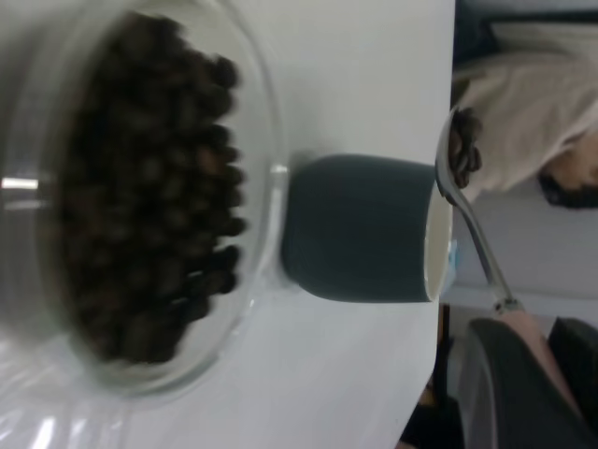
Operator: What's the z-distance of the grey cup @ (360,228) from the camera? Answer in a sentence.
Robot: I'd estimate 0.321 m.
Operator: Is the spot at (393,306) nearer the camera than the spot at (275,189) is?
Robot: No.
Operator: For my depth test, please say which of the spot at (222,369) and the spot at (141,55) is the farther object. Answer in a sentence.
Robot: My answer is the spot at (222,369).
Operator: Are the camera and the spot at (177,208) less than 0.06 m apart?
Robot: No.
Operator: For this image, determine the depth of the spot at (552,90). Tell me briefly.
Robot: Roughly 1.179 m.
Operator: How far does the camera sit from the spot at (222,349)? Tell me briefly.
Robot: Estimated at 0.304 m.
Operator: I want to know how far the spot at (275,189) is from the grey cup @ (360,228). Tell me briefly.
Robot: ~0.060 m
